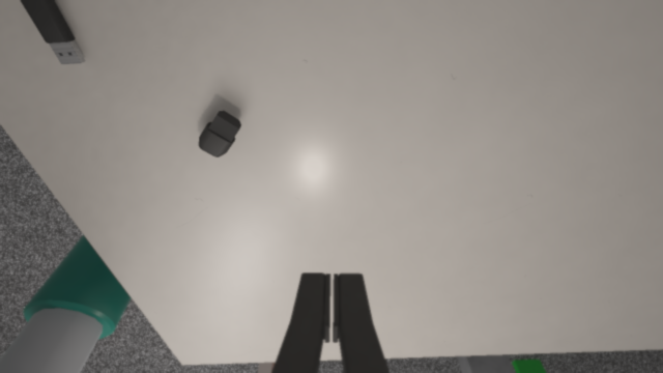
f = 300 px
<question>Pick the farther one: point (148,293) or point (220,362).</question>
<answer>point (220,362)</answer>
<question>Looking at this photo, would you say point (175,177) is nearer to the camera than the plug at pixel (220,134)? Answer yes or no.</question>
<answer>no</answer>
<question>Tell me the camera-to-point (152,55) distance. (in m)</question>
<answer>0.179 m</answer>
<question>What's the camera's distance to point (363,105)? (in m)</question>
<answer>0.205 m</answer>
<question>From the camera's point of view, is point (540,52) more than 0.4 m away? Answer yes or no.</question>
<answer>no</answer>
